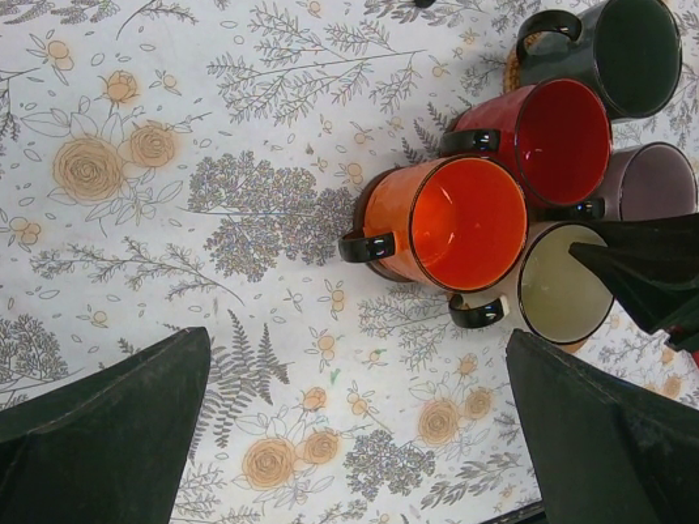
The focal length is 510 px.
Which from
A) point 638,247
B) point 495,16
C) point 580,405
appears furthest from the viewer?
point 495,16

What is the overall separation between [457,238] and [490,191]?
0.057 metres

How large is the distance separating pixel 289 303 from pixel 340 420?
10.2 cm

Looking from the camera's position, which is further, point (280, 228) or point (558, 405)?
point (280, 228)

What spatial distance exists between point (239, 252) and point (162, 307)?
63 millimetres

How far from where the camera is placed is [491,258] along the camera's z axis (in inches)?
13.79

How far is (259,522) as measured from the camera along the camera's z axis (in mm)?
379

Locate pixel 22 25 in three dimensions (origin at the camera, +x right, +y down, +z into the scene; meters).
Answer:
(-0.191, -0.138, 0.307)

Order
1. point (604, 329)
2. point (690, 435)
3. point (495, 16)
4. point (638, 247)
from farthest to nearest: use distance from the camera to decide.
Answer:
point (604, 329)
point (495, 16)
point (638, 247)
point (690, 435)

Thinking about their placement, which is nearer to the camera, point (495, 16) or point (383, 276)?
point (383, 276)

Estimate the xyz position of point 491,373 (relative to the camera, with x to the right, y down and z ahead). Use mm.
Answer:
(127, 99, 450)

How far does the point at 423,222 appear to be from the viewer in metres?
0.398

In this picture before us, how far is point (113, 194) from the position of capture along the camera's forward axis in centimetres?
33.0

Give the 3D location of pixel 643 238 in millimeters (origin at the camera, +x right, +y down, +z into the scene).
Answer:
(192, -15, 327)

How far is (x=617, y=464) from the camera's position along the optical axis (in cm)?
8.4

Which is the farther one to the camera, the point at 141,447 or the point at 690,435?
the point at 141,447

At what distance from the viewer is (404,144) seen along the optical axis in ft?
1.326

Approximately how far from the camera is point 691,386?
55.8 cm

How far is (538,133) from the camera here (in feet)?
1.304

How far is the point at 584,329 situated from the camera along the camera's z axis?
14.44 inches

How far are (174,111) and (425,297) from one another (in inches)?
9.13

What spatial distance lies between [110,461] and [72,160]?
0.917ft

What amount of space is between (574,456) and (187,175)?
0.304m
